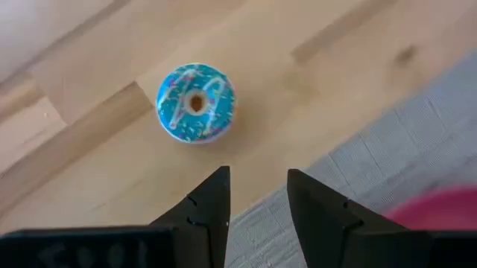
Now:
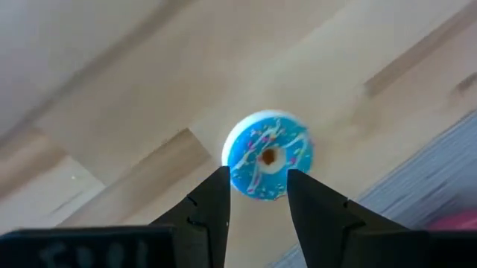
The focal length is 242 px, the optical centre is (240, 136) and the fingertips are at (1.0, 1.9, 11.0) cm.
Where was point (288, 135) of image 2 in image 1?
[204, 76]
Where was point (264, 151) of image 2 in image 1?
[190, 96]
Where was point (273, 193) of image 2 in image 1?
[193, 130]
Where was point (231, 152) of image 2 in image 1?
[161, 92]
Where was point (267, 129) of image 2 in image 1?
[186, 69]
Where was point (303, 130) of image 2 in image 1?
[223, 73]
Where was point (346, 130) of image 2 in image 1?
[283, 93]
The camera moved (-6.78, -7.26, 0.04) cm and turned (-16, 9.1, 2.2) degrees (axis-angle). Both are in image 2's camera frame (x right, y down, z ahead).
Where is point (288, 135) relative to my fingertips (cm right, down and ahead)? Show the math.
Match in image 1: (204, 76)
Lens distortion: small
With the camera's turn undone = (204, 76) rotated by (16, -9.1, -2.2) degrees = (152, -5)
Shift in y = -5 − 135 = -140 px
Pixels from centre = -5 − 136 = -141 px
Depth = (focal length × move down − pixels from centre × move ahead) / shift = (242 × (-7.26) − (-141) × 0.04) / (-140) = (-1756.92 − (-5.64)) / (-140) = -1751.28 / (-140) = 12.5 cm
Right of the camera = (x − centre x) × depth / focal length = (288 − 240) × 12.5 / 242 = 2.5 cm
Down from the camera = (y − centre y) × depth / focal length = (135 − 136) × 12.5 / 242 = -0.1 cm
From the fingertips = (right, down, depth) − fingertips = (2.5, -0.1, 12.5) − (1.0, 1.9, 11.0) = (1.5, -2.0, 1.5) cm
Is that point where the fingertips would close? no
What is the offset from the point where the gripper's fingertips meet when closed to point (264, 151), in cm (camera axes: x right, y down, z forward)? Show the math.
Match in image 1: (190, 96)
Lens distortion: small
With the camera's turn undone = (190, 96) rotated by (16, -9.1, -2.2) degrees = (138, 20)
Shift in y = 20 − 151 = -131 px
Pixels from centre = 20 − 136 = -116 px
Depth = (focal length × move down − pixels from centre × move ahead) / shift = (242 × (-7.26) − (-116) × 0.04) / (-131) = (-1756.92 − (-4.64)) / (-131) = -1752.28 / (-131) = 13.4 cm
Right of the camera = (x − centre x) × depth / focal length = (264 − 240) × 13.4 / 242 = 1.3 cm
Down from the camera = (y − centre y) × depth / focal length = (151 − 136) × 13.4 / 242 = 0.8 cm
From the fingertips = (right, down, depth) − fingertips = (1.3, 0.8, 13.4) − (1.0, 1.9, 11.0) = (0.3, -1.1, 2.4) cm
Is that point where the fingertips would close? no
